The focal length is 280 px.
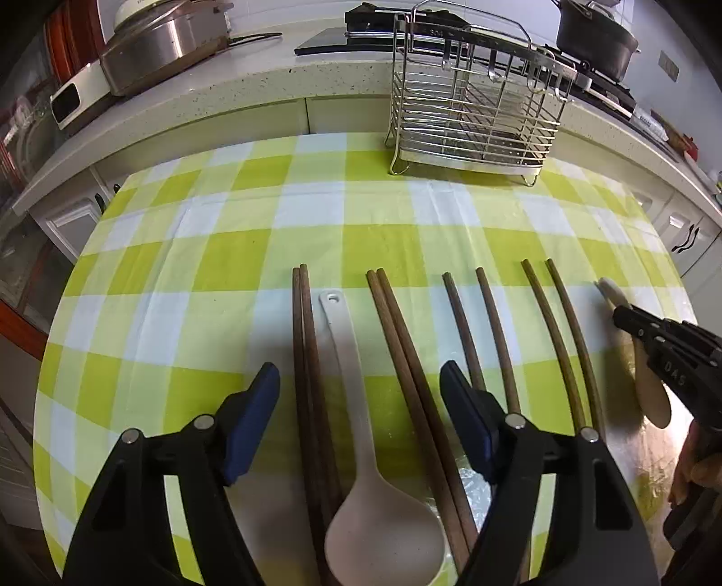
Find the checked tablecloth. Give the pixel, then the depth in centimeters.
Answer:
[226,252], 20.0 centimeters

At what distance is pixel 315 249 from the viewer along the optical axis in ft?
0.653

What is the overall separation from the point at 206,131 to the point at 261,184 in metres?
0.141

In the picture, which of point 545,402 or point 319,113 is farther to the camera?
point 319,113

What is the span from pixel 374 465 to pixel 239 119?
36.2 cm

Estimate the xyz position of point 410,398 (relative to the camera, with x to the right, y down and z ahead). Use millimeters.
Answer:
(27, 55, 144)

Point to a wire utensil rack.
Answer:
(474, 103)

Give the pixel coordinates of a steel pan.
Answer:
(167,50)

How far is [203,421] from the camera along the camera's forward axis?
71 mm

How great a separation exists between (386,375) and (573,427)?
0.441 ft

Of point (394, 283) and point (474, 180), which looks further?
point (474, 180)

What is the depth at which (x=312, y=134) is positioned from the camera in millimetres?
298

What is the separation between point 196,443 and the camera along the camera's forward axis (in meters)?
0.062

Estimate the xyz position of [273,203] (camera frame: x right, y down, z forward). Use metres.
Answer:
(-0.076, -0.082, 0.227)

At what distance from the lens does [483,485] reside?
0.116 meters

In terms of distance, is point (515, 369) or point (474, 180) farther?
point (474, 180)

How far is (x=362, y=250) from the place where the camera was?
7.80 inches

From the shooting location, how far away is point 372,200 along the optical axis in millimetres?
226

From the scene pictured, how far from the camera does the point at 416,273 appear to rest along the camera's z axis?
18.8 centimetres

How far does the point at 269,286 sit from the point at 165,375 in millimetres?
98
